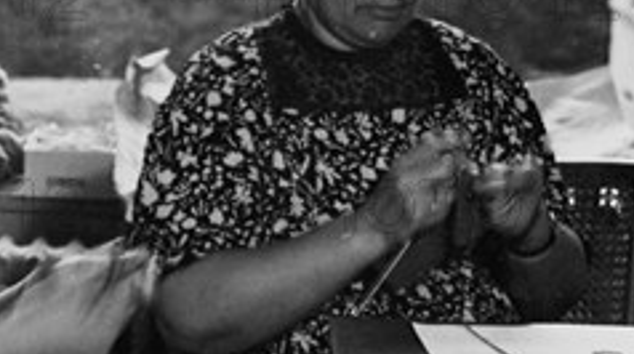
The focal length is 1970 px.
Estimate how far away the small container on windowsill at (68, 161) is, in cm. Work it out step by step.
Endpoints: (25, 161), (113, 161)
Actual size ≈ 7.4 cm
Size in pixels = 113 − 25 = 88 px
Distance = focal length × actual size / size in pixels = 1970 × 7.4 / 88 = 165.7 cm
